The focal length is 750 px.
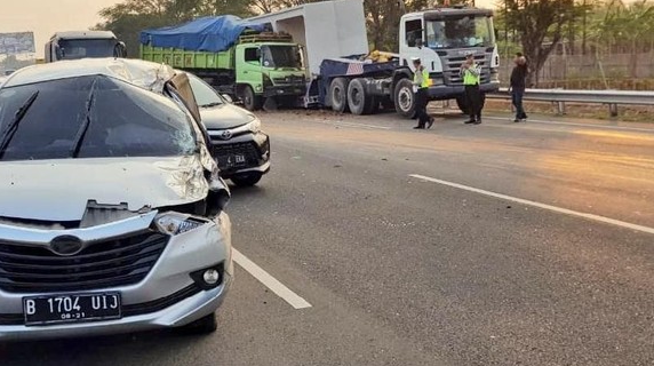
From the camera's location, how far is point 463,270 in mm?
5937

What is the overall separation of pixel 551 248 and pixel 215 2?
203ft

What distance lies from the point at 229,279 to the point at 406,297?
4.78ft

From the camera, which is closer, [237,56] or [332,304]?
[332,304]

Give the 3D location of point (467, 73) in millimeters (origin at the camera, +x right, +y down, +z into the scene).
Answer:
(3621, -2823, 19218)

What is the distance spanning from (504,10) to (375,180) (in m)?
21.7

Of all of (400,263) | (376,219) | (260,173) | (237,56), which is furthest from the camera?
(237,56)

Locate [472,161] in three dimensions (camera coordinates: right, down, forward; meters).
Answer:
(2.30, -0.33, 11.76)

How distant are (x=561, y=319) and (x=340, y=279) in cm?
175

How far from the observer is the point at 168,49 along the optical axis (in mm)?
32614

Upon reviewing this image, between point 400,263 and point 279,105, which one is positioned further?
point 279,105

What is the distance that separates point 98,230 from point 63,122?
1.61 meters

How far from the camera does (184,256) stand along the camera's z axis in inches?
164

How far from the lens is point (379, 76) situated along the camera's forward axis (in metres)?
23.3

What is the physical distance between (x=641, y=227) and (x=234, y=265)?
3881mm

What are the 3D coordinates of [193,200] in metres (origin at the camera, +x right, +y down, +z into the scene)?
(-0.78, 0.10, 4.41)

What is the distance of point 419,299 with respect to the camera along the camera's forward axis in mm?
5311

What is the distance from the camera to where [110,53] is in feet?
79.4

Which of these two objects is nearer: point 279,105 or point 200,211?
point 200,211

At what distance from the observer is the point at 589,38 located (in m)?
48.2

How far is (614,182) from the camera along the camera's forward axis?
9548 millimetres

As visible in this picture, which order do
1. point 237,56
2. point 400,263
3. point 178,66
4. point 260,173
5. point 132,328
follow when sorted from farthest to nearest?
point 178,66, point 237,56, point 260,173, point 400,263, point 132,328

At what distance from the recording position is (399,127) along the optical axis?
1909 cm
